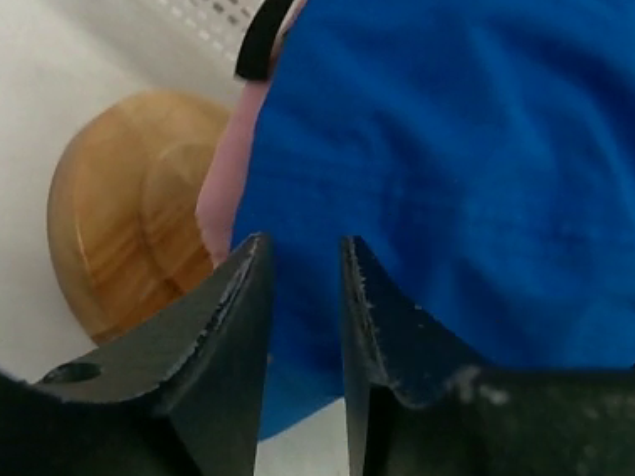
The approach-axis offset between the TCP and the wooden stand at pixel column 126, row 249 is 7.1 cm.
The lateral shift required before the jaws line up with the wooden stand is 8.4 cm left.
